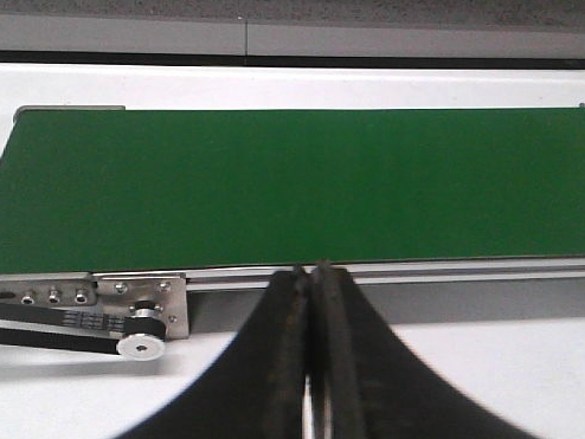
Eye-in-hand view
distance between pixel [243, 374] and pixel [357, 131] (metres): 0.371
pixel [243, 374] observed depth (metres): 0.079
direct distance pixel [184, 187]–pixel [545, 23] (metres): 0.421
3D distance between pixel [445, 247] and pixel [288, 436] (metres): 0.311
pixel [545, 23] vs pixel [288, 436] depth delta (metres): 0.509
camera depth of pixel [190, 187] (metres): 0.388
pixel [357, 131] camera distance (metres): 0.436
